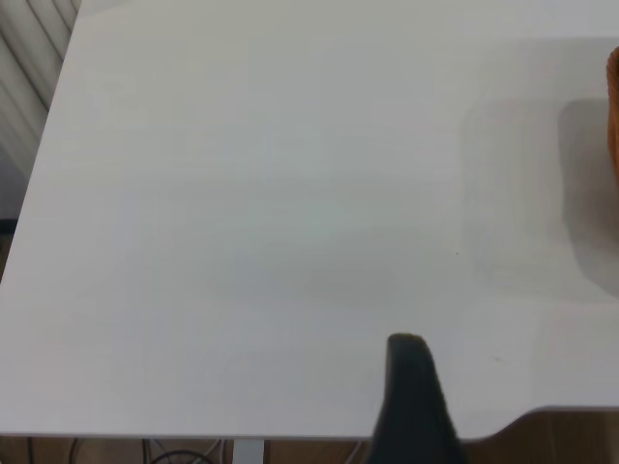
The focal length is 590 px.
<question>Is point (207, 172) more than 140 cm from where the picture was taken? Answer yes or no.</question>
<answer>No.</answer>
<question>What's the camera's distance to point (279, 420)?</question>
<answer>46.5 cm.</answer>
<question>Distance from point (447, 271) to point (323, 212)?</question>
<answer>12.4 cm.</answer>
<question>Taking depth into account, what's the distance between point (455, 133) and point (207, 172)?</question>
<answer>24.3 cm.</answer>
<question>Distance of point (221, 218) relative to point (397, 94)?</question>
<answer>22.0 cm.</answer>
<question>Given 87 cm, is point (221, 218) nearer the camera than that? Answer yes or no.</question>
<answer>Yes.</answer>
